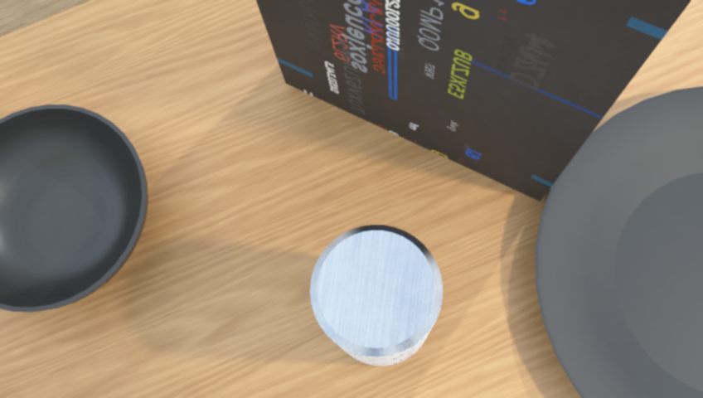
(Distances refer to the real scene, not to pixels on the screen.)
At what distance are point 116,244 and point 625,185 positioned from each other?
0.347m

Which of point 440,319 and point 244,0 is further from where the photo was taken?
point 244,0

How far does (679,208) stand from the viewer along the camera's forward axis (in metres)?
0.457

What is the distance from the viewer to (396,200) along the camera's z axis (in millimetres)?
475

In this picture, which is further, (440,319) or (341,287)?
(440,319)

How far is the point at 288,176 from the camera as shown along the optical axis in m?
0.484

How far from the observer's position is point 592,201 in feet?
1.485

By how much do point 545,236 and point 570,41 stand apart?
18.3 cm

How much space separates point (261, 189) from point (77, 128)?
135 mm

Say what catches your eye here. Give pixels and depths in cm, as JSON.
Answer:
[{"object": "bowl", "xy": [65, 206], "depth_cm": 48.4}, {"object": "can", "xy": [376, 293], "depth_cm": 33.6}]

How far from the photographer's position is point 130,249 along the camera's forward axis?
43.2 cm

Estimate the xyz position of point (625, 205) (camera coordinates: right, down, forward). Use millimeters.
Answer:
(183, 4, 458)

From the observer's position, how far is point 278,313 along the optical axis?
458 mm

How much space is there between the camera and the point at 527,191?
18.19 inches

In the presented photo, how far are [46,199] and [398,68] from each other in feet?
0.898

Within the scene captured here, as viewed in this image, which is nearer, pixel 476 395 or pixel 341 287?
pixel 341 287

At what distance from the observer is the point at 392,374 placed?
443 millimetres

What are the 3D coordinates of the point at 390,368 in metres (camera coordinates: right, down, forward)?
(0.026, 0.110, 0.444)
